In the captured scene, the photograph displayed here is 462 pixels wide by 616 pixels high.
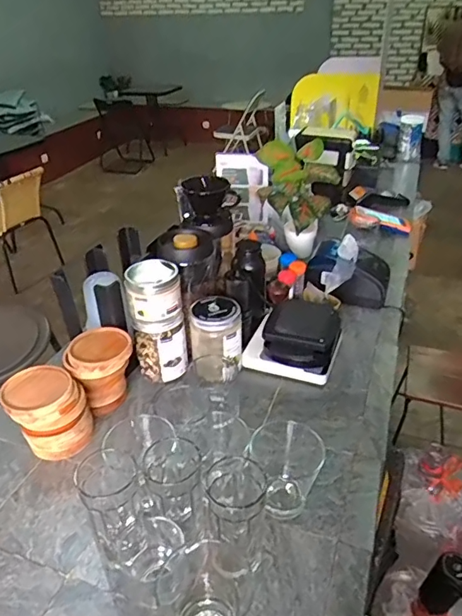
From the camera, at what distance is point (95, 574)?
0.58 metres

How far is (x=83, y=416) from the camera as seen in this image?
2.484 feet

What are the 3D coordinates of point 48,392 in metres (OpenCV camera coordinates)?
(-0.275, 0.128, 0.727)

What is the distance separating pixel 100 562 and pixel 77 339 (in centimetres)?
34.1

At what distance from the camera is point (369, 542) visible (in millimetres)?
615

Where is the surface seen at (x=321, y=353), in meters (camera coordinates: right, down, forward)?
(0.161, 0.081, 0.856)

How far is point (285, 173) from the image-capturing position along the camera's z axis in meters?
1.14

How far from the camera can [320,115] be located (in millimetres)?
2326

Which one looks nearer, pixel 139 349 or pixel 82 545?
pixel 82 545

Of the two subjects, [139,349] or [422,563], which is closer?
[139,349]

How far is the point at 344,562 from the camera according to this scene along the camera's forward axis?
0.59 meters

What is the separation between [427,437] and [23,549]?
75.76 inches

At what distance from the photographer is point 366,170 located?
5.729 ft

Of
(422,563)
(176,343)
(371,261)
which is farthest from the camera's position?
(422,563)

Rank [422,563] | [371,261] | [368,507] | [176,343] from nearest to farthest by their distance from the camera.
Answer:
[368,507]
[176,343]
[371,261]
[422,563]

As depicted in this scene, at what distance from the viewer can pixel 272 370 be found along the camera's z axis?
89.1 cm

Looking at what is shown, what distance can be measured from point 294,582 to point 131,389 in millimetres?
429

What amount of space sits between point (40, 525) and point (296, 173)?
34.81 inches

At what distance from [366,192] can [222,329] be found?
1056 millimetres

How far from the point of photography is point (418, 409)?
2.12 metres

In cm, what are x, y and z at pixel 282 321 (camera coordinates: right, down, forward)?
(9.7, 2.6, 90.6)

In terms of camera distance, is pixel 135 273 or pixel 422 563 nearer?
pixel 135 273

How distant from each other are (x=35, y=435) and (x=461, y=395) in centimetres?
150.2
